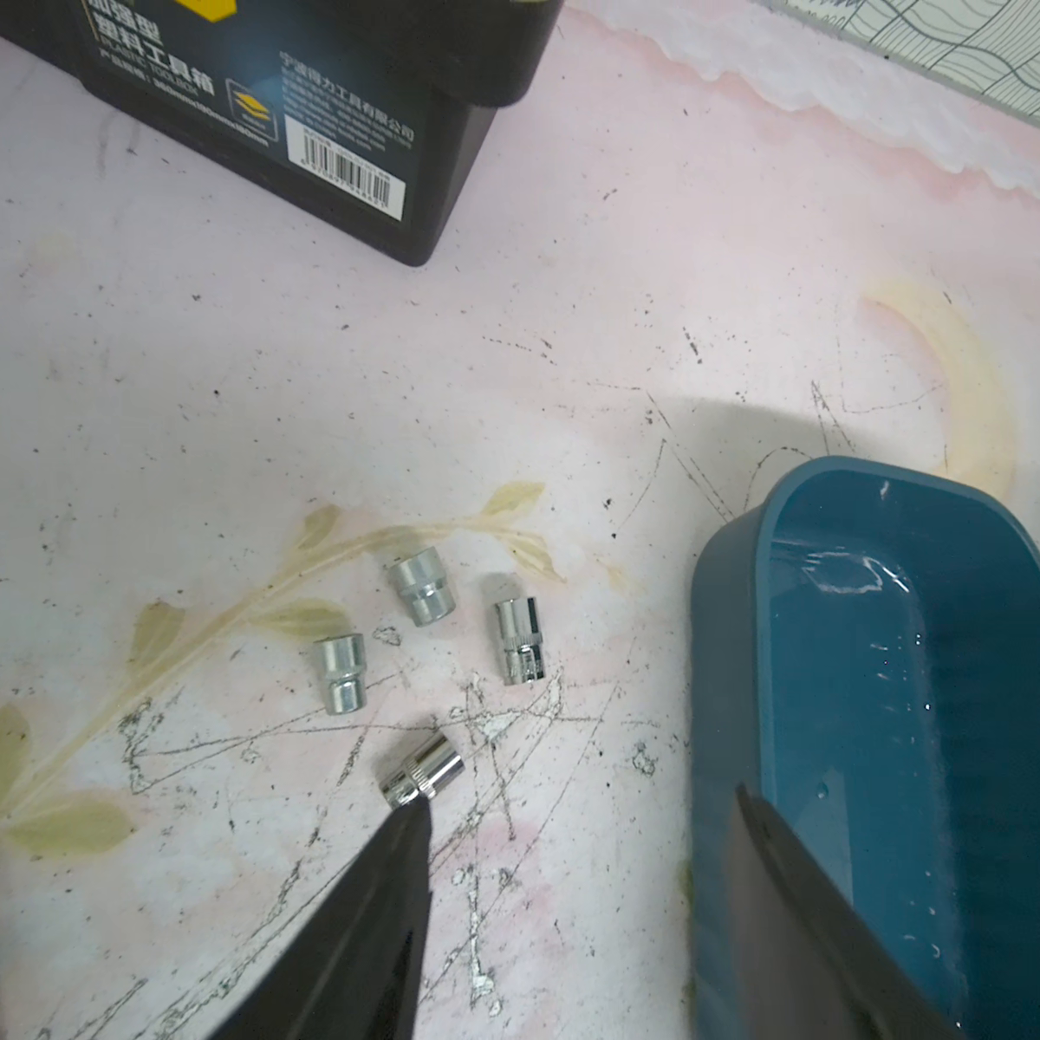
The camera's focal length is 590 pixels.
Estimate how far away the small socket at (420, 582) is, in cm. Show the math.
True size: about 2.3 cm
Edge pixels: (409, 557), (437, 620)
Size in the image = sqrt((437 - 409)^2 + (620 - 557)^2) = 69 px
Depth = focal length * true size / size in the image = 590 * 2.3 / 69 = 19.7 cm
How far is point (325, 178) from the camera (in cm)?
21.2
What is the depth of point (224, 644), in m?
0.193
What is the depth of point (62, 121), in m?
0.212
